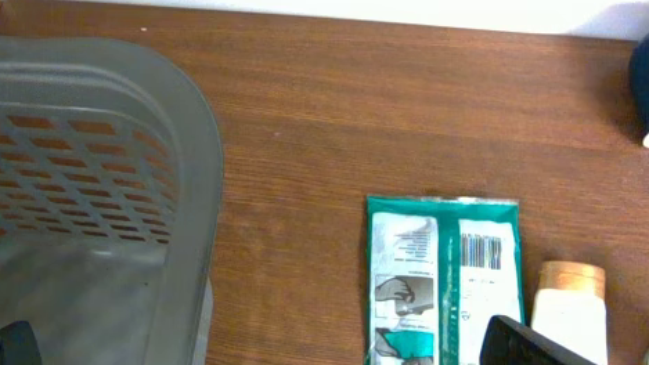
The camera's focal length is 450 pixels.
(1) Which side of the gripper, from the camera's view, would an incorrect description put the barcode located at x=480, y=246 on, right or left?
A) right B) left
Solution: B
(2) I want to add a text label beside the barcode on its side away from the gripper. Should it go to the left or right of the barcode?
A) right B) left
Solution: A
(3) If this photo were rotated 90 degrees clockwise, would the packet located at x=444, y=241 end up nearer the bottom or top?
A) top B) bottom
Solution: B
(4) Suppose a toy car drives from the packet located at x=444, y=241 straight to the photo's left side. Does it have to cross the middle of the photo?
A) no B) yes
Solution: B
